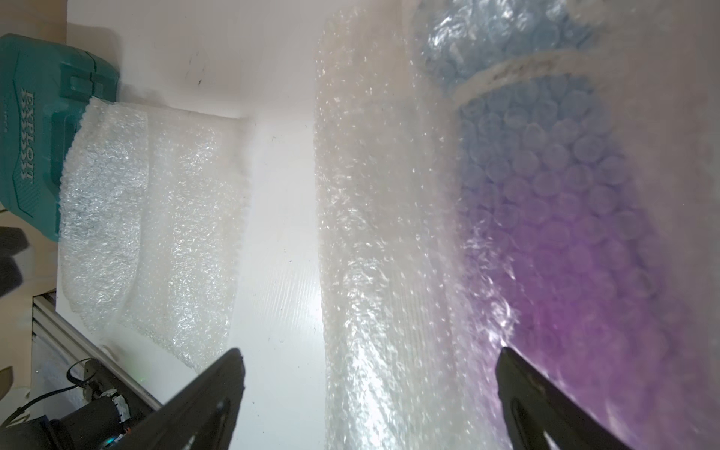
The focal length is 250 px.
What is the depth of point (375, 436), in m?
0.148
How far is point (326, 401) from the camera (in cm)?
25.7
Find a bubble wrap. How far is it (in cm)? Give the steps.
Pixel: (153, 191)
Endpoints: (136, 329), (165, 108)
Size in the image = √((165 − 136)² + (329 − 108)²) = 223 px
True size ≈ 28.9 cm
Depth = focal length × true size ÷ size in the image = 250 × 28.9 ÷ 223 = 32.4 cm
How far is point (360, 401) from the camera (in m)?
0.153
